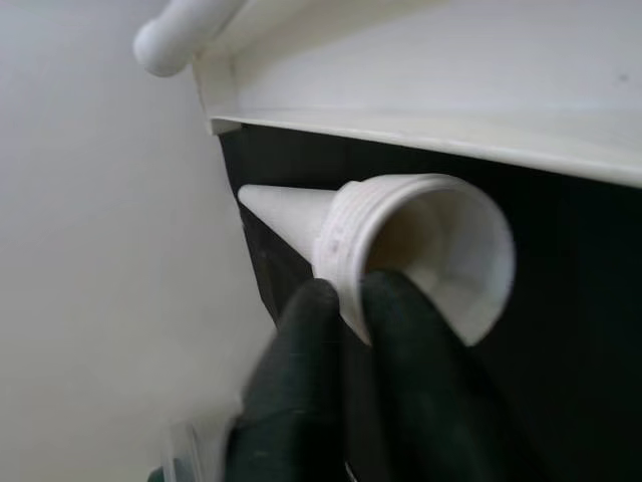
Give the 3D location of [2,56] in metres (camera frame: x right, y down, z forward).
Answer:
(-0.385, -0.219, 0.485)

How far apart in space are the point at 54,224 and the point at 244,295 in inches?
11.69

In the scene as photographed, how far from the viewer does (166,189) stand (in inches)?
23.52

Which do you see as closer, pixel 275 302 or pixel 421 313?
pixel 421 313

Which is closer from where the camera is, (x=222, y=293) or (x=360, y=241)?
(x=360, y=241)

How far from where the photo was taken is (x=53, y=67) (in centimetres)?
50.4

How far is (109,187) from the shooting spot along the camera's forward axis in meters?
0.572

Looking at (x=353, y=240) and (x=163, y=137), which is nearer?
(x=353, y=240)

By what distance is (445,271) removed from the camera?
125 mm

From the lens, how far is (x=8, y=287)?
0.571 metres

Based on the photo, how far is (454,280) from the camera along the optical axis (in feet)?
0.403

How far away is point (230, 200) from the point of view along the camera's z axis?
634mm

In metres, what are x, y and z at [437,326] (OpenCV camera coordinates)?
(0.020, 0.015, 0.072)

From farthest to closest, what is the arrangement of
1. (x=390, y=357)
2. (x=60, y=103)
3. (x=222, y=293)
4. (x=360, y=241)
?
(x=222, y=293), (x=60, y=103), (x=360, y=241), (x=390, y=357)

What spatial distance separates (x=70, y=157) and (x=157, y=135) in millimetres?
116

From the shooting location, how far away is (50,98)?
514mm

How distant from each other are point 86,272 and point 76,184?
5.20 inches

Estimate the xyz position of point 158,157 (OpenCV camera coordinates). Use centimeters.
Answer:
(-23.6, -11.8, 57.9)

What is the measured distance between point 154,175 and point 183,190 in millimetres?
44

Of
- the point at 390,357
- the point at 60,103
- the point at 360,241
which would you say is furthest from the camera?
the point at 60,103

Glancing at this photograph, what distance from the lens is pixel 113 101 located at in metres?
0.538

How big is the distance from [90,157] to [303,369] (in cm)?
59.5
